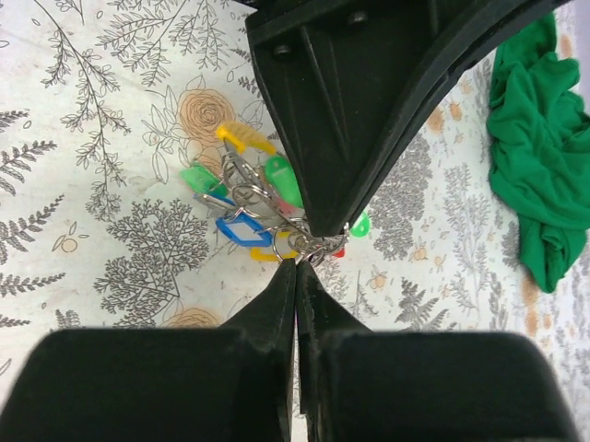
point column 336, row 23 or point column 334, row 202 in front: point column 336, row 23
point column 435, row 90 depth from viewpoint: 4.8 inches
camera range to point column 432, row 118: 14.3 inches
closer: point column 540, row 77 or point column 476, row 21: point column 476, row 21
